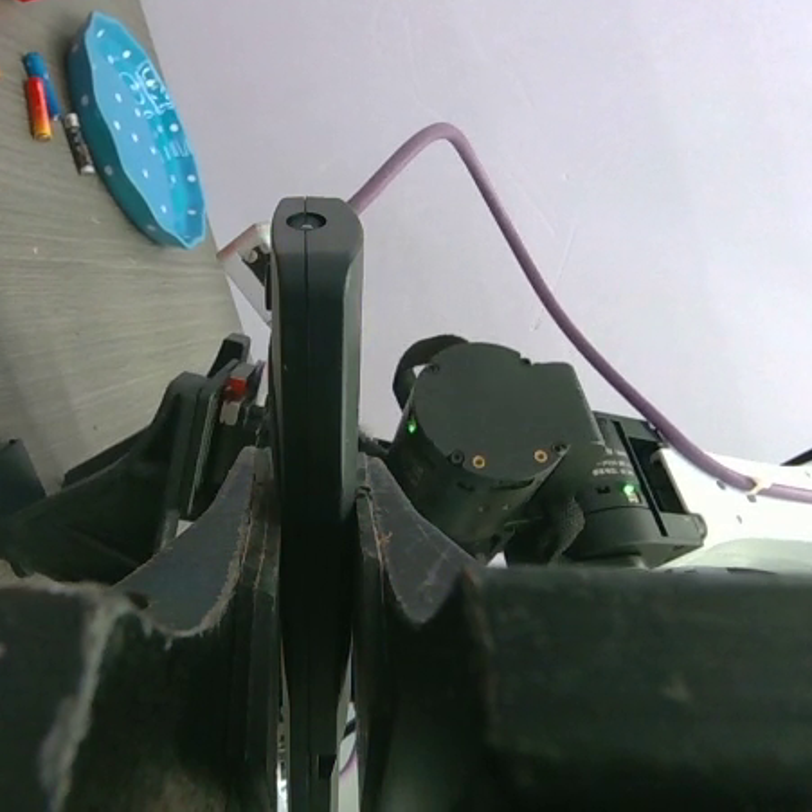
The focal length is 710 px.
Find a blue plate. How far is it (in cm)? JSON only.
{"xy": [134, 128], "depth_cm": 60.0}
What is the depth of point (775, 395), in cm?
76.7
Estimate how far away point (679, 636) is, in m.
0.033
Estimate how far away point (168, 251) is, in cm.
61.8
